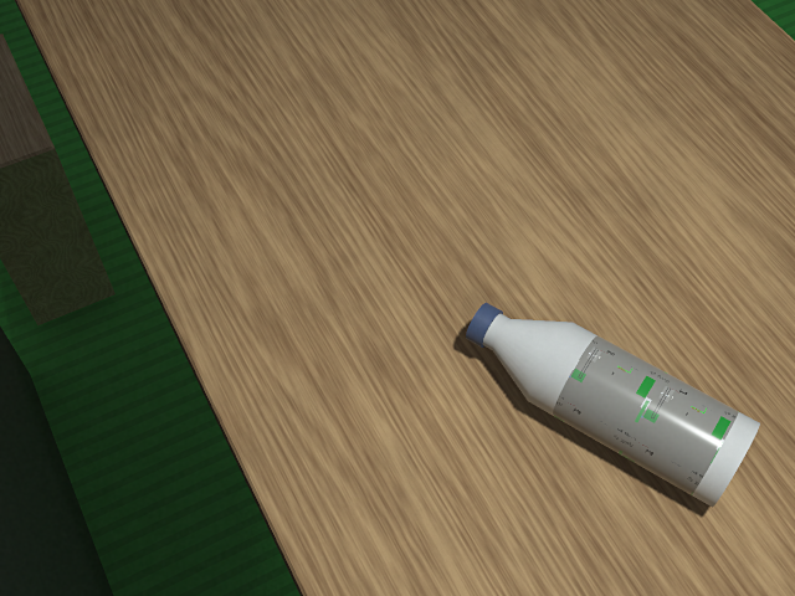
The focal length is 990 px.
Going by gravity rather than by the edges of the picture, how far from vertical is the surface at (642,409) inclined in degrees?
64°

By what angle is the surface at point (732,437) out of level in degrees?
3°

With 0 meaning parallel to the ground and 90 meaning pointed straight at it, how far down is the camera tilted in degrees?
56°

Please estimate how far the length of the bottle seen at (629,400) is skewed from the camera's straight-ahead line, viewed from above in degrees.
57°

